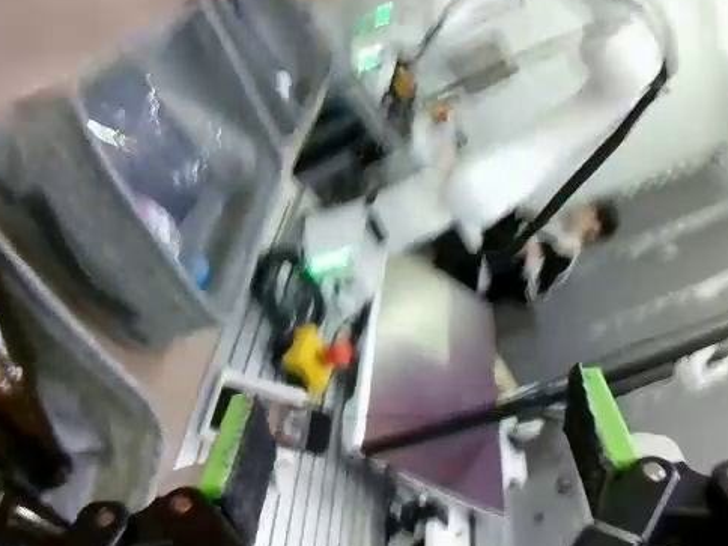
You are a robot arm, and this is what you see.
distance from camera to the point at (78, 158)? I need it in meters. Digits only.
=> 0.301
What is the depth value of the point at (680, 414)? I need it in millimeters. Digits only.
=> 2538
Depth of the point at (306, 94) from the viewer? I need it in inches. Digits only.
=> 33.5
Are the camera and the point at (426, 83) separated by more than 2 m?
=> yes
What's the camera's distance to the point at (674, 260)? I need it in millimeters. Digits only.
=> 3035
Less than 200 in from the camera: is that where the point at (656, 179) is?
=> yes
